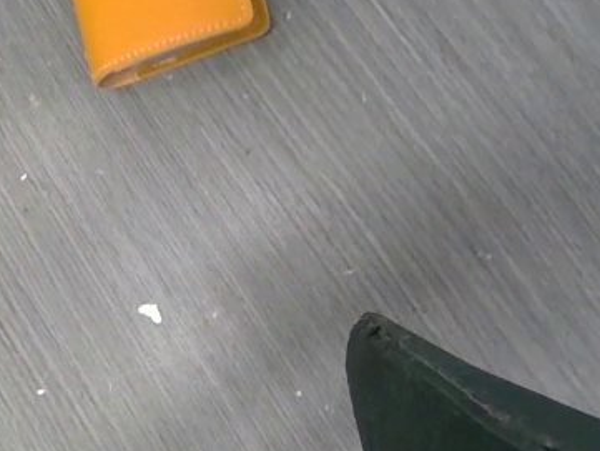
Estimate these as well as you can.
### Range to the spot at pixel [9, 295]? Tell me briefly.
Roughly 30.2 centimeters.

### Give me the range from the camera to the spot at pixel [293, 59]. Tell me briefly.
Its depth is about 28.8 centimeters.

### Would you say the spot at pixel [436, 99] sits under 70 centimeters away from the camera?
yes

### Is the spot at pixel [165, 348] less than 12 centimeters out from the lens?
no

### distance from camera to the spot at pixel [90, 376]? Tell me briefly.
Looks like 29.7 centimeters.

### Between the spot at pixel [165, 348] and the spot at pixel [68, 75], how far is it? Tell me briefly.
~12.4 centimeters

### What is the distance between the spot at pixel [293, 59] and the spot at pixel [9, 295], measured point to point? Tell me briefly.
The distance is about 15.8 centimeters.

